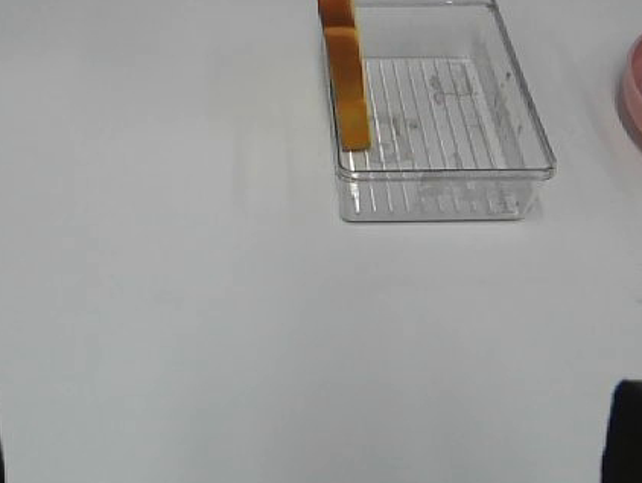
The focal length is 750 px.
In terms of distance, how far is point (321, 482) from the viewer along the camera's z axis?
370 mm

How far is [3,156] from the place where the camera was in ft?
1.655

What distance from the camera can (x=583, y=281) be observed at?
18.19 inches

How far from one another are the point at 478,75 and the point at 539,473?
32.0 centimetres

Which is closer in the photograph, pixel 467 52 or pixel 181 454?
pixel 181 454

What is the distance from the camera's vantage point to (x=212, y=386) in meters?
0.401

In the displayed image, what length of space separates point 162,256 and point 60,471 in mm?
140

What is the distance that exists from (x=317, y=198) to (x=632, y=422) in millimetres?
389

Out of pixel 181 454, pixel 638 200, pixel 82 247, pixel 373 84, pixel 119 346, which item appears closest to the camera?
pixel 181 454

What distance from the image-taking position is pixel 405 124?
54.9 centimetres

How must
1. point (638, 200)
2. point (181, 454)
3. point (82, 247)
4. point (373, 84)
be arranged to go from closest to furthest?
point (181, 454)
point (82, 247)
point (638, 200)
point (373, 84)

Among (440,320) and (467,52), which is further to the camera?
(467,52)

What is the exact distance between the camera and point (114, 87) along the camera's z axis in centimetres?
55.8

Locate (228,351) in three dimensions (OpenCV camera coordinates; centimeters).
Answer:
(-5.1, 6.1, 41.6)

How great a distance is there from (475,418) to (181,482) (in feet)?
0.505

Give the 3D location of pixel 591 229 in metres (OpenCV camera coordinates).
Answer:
(0.174, -0.008, 0.491)

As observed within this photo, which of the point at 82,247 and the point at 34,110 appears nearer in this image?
the point at 82,247

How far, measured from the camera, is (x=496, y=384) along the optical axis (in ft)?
1.351

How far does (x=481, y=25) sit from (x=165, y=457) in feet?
1.294

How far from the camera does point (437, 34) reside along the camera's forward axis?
0.587 metres

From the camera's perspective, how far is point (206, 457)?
0.375 metres

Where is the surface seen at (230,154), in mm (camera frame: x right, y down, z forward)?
(-63, -60, 518)

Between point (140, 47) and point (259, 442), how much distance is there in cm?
34.8
